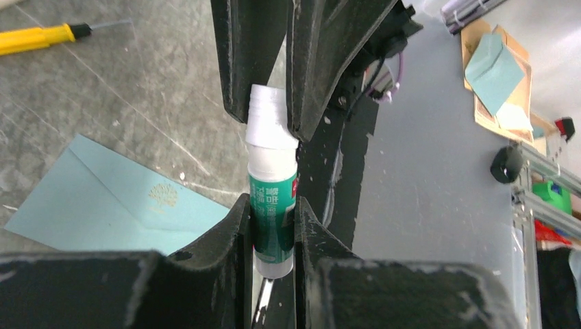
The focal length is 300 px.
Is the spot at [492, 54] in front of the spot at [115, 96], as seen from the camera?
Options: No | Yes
No
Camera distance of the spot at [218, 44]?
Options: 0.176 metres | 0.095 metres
0.095 metres
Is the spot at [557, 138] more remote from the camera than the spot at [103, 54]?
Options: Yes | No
Yes
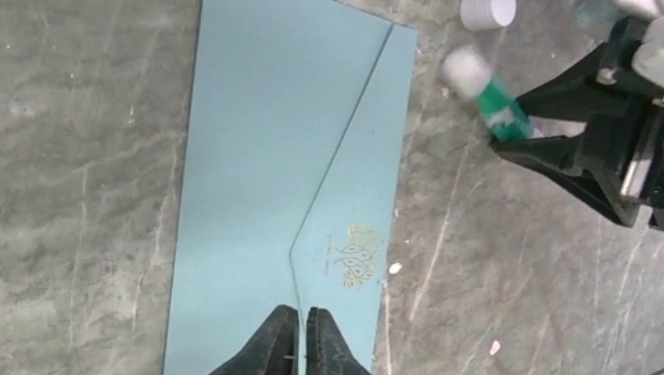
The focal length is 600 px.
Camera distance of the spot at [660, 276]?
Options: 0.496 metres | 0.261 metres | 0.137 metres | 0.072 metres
0.496 metres
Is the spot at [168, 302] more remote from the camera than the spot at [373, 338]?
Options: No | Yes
No
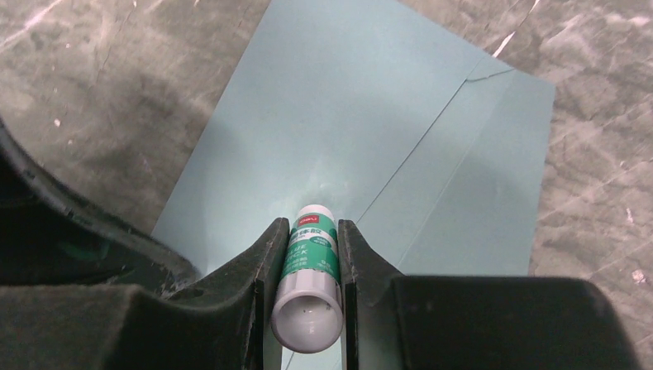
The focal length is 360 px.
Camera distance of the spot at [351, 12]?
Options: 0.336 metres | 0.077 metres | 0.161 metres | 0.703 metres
0.161 metres
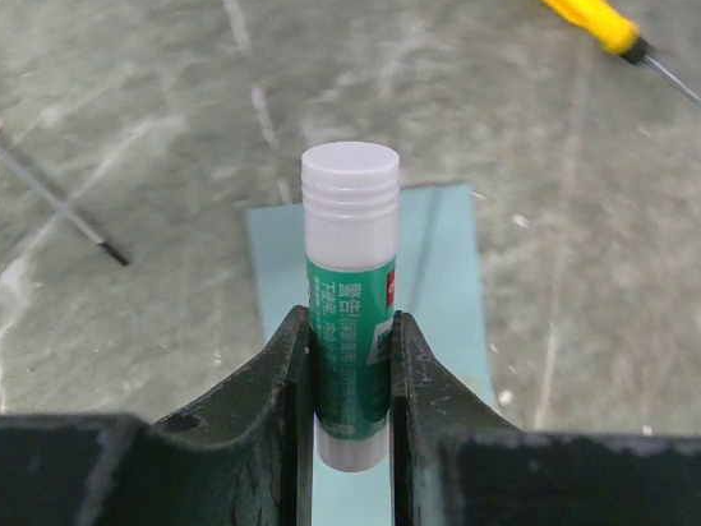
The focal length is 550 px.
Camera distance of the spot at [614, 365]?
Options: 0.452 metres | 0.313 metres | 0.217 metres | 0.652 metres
0.313 metres
